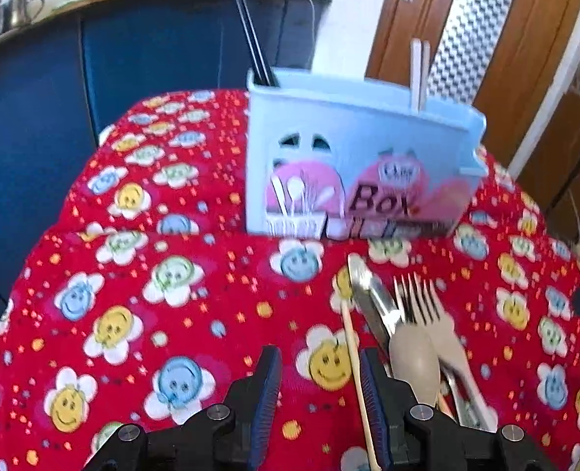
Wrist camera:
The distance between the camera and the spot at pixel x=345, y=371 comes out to 15.5 cm.
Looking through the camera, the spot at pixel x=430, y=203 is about 21.9 cm away.
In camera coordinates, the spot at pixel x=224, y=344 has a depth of 16.2 cm.
